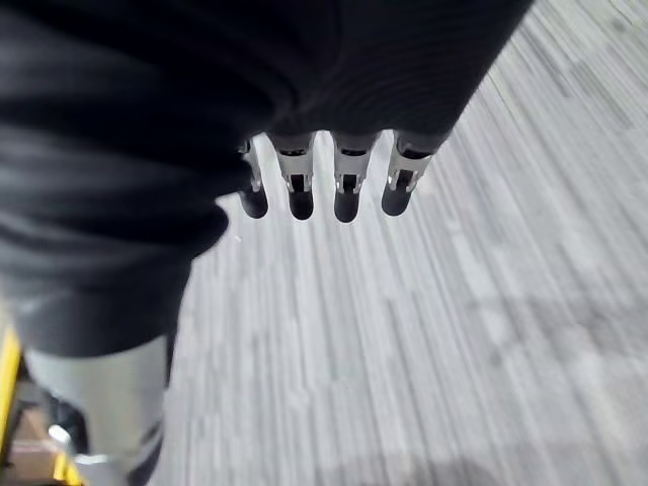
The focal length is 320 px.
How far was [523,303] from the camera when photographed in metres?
0.649

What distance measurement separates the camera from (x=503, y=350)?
0.662 meters

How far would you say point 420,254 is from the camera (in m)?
0.841

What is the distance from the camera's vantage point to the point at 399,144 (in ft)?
0.436

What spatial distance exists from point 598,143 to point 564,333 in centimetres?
36.1

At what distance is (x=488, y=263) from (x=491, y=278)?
0.034 m

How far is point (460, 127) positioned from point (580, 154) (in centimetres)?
28.0

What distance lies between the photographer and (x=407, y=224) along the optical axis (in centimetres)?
88.8

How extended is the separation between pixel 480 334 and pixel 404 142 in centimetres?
69.8

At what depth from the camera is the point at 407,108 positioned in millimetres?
93

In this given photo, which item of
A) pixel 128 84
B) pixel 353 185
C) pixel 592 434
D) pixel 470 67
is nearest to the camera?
pixel 128 84

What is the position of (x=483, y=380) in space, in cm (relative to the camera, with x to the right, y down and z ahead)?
(36.8, 25.5, 67.9)

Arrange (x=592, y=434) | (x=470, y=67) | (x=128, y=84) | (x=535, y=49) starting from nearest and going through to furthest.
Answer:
(x=128, y=84) < (x=470, y=67) < (x=592, y=434) < (x=535, y=49)

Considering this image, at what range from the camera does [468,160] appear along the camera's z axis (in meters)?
0.790

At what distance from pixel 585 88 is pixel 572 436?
2.150 feet

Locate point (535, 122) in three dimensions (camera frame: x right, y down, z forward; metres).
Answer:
(0.486, -0.295, 0.692)

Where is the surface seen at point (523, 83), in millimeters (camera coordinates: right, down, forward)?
(483, -395, 722)

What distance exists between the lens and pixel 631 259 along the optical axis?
53.9 cm

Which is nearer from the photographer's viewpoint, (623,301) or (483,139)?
(623,301)

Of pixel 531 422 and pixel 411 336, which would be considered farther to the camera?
pixel 411 336

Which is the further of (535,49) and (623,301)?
(535,49)

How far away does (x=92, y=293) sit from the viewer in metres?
0.049

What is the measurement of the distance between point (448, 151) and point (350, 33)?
88.7cm
